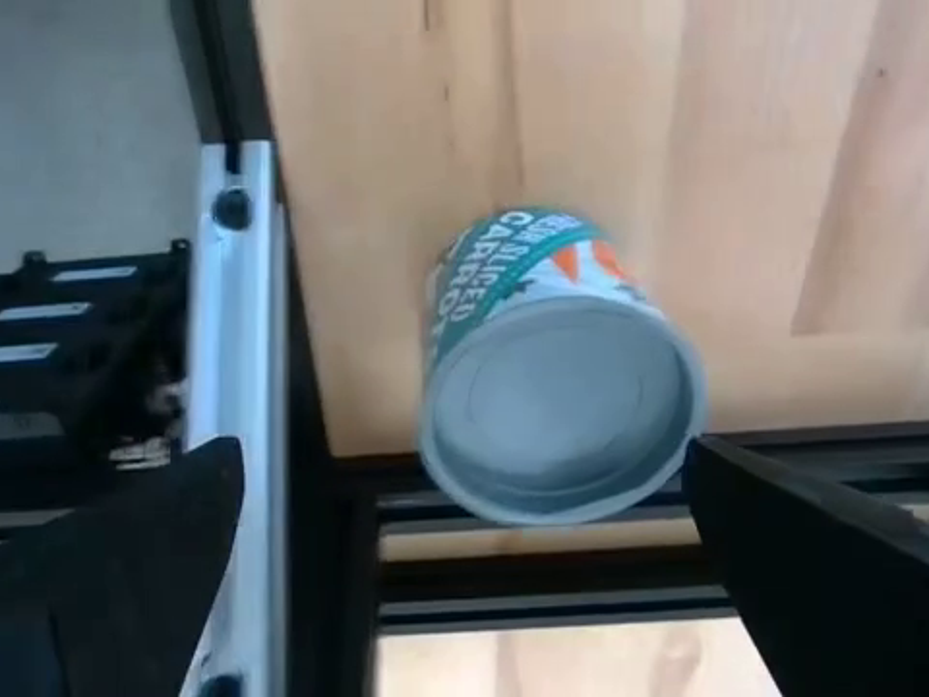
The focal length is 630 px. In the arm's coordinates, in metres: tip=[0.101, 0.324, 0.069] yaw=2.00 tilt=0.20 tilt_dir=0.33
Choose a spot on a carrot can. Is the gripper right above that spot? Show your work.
Carrot can: pixel (562, 393)
Going straight down, the gripper lands at: (466, 354)
Offset right in the image ≈ 0.022 m
Offset up in the image ≈ -0.011 m
Image right, in the arm's axes = (cos(yaw), sin(yaw)) = (cos(2.00), sin(2.00)) = (-0.416, 0.909)
Image up, in the arm's axes = (-sin(yaw), cos(yaw)) = (-0.909, -0.416)
Move = offset right · image right + offset up · image up = 0.022 · (-0.416, 0.909) + (-0.011) · (-0.909, -0.416) = (0.001, 0.025) m
New position = tip + move = (0.101, 0.324) + (0.001, 0.025) = (0.102, 0.349) m
Distance to move = √(0.001² + 0.025²) = 0.025 m
Lined up (within 0.02 m)? 0.025 ≥ 0.02, so no
